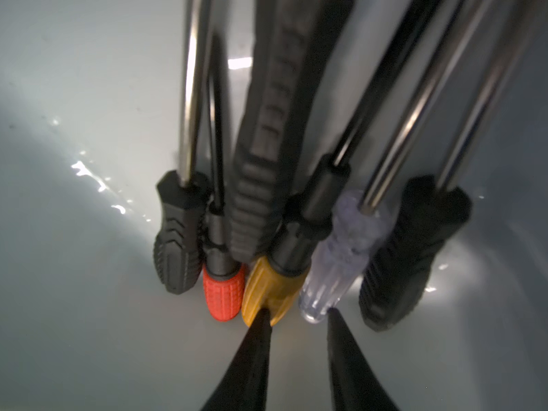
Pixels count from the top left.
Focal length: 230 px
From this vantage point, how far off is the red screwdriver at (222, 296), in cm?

about 11 cm

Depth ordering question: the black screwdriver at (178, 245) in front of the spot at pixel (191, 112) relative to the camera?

no

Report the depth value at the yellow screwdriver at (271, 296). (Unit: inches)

about 4 in

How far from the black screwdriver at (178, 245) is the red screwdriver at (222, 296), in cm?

about 3 cm

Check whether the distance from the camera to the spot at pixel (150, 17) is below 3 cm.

no

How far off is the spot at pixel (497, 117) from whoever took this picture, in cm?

about 6 cm

